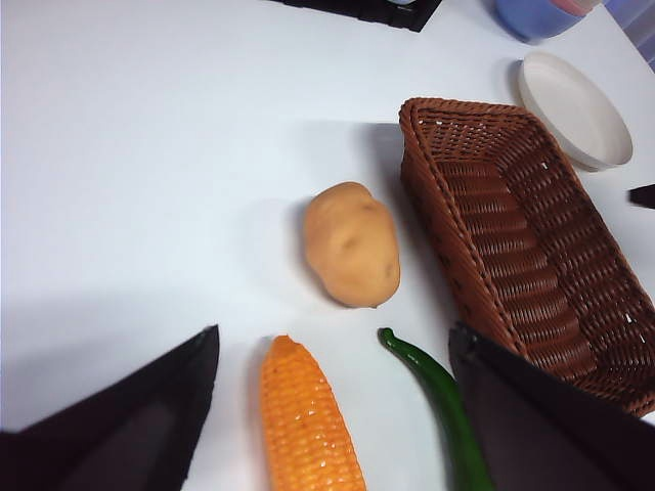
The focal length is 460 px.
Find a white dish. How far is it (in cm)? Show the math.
Position in the image: (575, 107)
Opposite edges: (524, 58), (622, 165)
Size in pixels = sqrt((622 - 524)^2 + (165 - 58)^2) = 145 px
Real size: about 19.9 cm
Depth = focal length * real size / size in pixels = 460 * 19.9 / 145 = 63.1 cm
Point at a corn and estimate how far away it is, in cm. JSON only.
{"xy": [307, 419], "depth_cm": 25.0}
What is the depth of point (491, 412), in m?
0.105
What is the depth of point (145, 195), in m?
0.320
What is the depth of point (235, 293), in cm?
31.6
